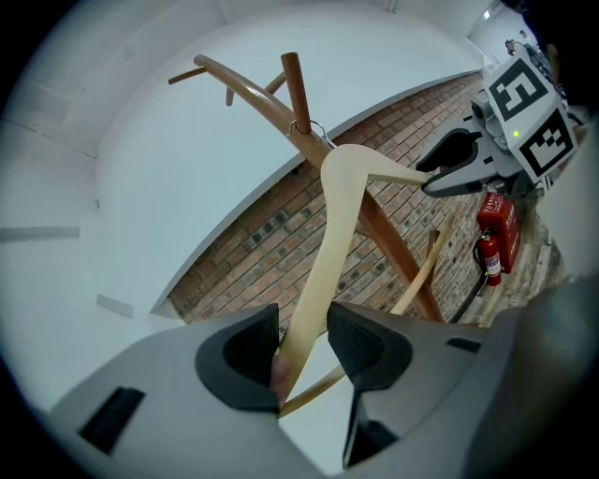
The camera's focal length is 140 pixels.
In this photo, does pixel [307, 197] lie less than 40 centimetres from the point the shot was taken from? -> nope
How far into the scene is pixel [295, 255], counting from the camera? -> About 59.5 centimetres.
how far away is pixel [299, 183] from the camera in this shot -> Roughly 58.0 centimetres from the viewpoint.
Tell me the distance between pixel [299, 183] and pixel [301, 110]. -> Approximately 45.7 centimetres.
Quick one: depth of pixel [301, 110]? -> It's 13.1 centimetres away.
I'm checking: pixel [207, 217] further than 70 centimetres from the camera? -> nope
